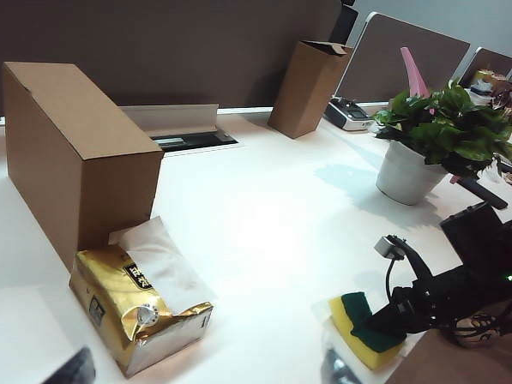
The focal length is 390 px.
Q: Would the centre of the photo get closer to the tissue pack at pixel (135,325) if the tissue pack were nudged slightly leftward?
1) yes
2) no
A: 2) no
Q: To push the tissue pack toward the gripper, which side of it should your hand go on, left or right, as seen from the camera?
1) left
2) right
A: 1) left
